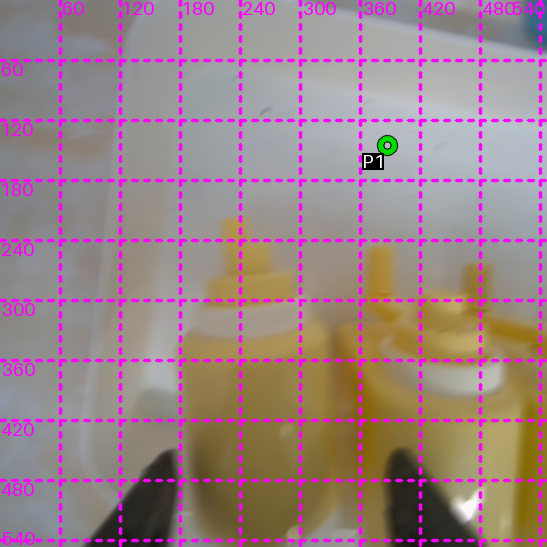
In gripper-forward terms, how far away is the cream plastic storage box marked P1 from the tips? 0.114 m
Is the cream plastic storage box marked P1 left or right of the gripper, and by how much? 0.048 m to the right
